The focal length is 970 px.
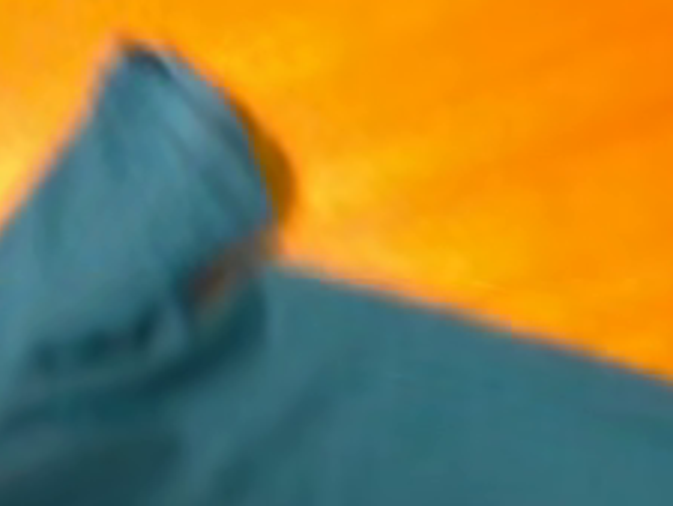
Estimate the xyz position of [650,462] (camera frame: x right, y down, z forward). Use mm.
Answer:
(135, 90, 401)

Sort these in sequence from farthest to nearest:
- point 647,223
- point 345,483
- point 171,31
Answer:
1. point 171,31
2. point 345,483
3. point 647,223

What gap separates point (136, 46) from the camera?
0.59 m

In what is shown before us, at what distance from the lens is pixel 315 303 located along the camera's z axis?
19.53 inches

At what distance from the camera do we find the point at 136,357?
0.53 m

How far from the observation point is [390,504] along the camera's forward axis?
1.495 feet

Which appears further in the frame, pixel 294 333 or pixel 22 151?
pixel 22 151

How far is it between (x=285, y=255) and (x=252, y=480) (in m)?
0.11

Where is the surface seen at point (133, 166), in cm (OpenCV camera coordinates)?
(-11.0, -4.8, 56.4)

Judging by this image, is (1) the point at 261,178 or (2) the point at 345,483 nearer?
(2) the point at 345,483

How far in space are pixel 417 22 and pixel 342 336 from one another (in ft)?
0.55

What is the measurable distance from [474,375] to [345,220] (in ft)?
0.35

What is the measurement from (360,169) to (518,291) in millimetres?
110

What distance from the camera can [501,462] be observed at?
43.5cm

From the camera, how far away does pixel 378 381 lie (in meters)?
0.47

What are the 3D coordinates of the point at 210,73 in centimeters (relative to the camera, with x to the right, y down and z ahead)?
(-6.8, -10.1, 56.3)

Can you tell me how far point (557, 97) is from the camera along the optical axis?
18.15 inches

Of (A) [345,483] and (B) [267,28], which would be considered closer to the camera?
(A) [345,483]

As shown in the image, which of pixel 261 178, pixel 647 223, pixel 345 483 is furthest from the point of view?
pixel 261 178

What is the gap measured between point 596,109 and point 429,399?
0.522 feet

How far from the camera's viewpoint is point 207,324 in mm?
521

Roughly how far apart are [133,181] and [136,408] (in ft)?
0.41

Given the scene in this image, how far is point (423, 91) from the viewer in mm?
497
